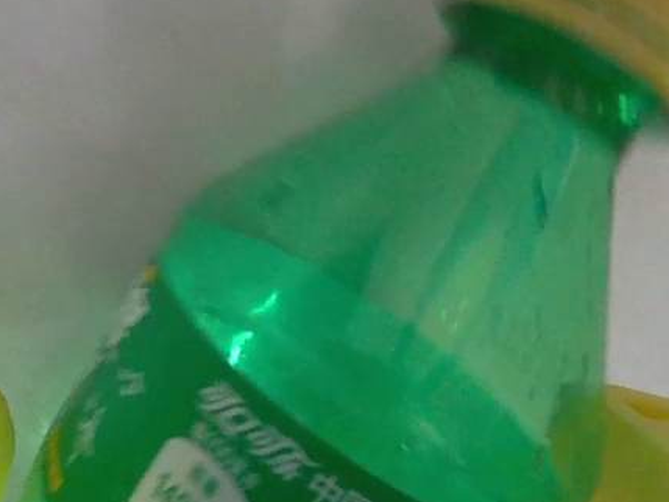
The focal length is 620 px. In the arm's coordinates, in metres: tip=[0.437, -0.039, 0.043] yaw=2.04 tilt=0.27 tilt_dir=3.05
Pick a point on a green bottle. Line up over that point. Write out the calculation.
Green bottle: at (395, 331)
Where the gripper would land: (280, 415)
Offset right in the picture: about 0.010 m
Offset up in the picture: about 0.024 m
Picture right, in the arm's axes = (cos(yaw), sin(yaw)) = (cos(2.04), sin(2.04)) = (-0.452, 0.892)
Picture up, in the arm's axes = (-sin(yaw), cos(yaw)) = (-0.892, -0.452)
Move = offset right * picture right + offset up * picture up = 0.010 * (-0.452, 0.892) + 0.024 * (-0.892, -0.452) = (-0.026, -0.002) m
New position = tip + move = (0.437, -0.039) + (-0.026, -0.002) = (0.411, -0.041) m
Distance to move = sqrt((-0.026)^2 + (-0.002)^2) = 0.026 m
Lined up before the move (within 0.02 m)? 0.026 >= 0.02, so no
